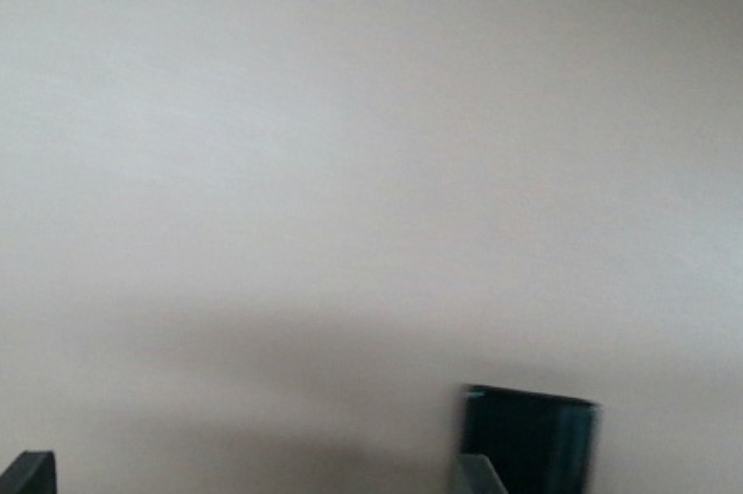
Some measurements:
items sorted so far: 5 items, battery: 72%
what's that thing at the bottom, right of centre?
it's a dark, shiny rectangular object, though it's too blurry to say exactly what it is.
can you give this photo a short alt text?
a blurry wrist-camera view of a plain pale surface with a dark, glossy rectangular object near the bottom.
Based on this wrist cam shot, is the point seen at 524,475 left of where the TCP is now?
Nope.
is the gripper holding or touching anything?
nothing clearly in its grip
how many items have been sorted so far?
5 items
